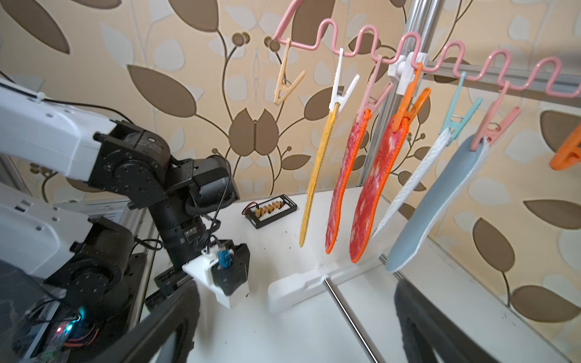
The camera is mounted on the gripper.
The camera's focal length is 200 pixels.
Which direction, right or left, do you sweep the pink clip at (477, 139) to get it closer to the gripper, as the camera sees it?
left
Scanning this image right to left, as in Arabic, would you reach the pink clip at (477, 139) after or before the centre?
before
